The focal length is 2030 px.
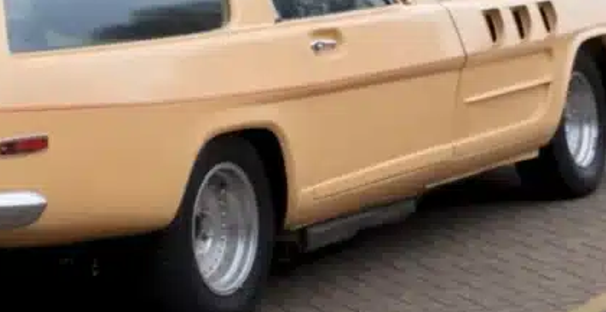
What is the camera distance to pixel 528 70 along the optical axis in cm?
885

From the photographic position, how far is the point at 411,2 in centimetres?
816

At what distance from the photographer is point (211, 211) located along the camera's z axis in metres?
6.89

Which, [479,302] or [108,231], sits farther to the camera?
[479,302]

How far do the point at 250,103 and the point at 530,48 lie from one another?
232 cm

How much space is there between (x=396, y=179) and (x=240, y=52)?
1.17 meters

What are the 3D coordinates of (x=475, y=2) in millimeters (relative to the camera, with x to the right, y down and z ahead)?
(717, -640, 8520)

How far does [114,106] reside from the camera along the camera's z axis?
6.28 metres

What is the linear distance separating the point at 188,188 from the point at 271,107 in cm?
52

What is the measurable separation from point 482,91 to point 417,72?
0.62 meters

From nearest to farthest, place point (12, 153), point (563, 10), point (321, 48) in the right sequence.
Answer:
1. point (12, 153)
2. point (321, 48)
3. point (563, 10)

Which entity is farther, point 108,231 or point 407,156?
point 407,156

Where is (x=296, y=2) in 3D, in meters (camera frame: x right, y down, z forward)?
(-0.02, -0.56, 7.44)

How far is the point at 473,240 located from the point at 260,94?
2019mm

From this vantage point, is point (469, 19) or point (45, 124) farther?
point (469, 19)

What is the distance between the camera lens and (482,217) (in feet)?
30.2

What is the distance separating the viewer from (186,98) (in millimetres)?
6550

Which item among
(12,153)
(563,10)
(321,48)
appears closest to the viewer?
(12,153)

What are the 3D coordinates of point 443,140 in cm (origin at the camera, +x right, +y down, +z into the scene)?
(56, -6, 816)

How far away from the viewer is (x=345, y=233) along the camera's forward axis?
25.0 ft

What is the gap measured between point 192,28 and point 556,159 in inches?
116

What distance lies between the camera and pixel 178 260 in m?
6.57

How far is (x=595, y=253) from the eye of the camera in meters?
8.29
